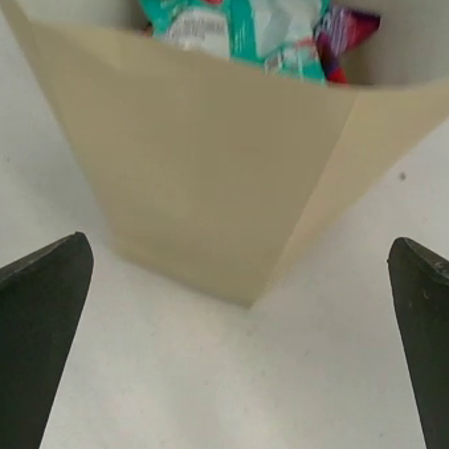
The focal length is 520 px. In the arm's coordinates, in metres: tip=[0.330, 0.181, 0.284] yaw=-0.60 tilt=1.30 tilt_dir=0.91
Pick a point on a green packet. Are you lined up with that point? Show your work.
Green packet: pixel (250, 12)
Where the gripper would land, going straight down: (182, 350)
Gap right in the image ≈ 0.020 m
Gap up in the image ≈ 0.183 m
Image right, in the arm's axes = (cos(yaw), sin(yaw)) = (cos(-0.60), sin(-0.60)) = (0.825, -0.565)
Image up, in the arm's axes = (-sin(yaw), cos(yaw)) = (0.565, 0.825)
Move = gap right × image right + gap up × image up = 0.020 × (0.825, -0.565) + 0.183 × (0.565, 0.825) = (0.120, 0.140) m
New position = tip + move = (0.330, 0.181) + (0.120, 0.140) = (0.450, 0.321) m
Length of the move = √(0.120² + 0.140²) = 0.184 m
Lined up (within 0.02 m)? 0.184 ≥ 0.02, so no
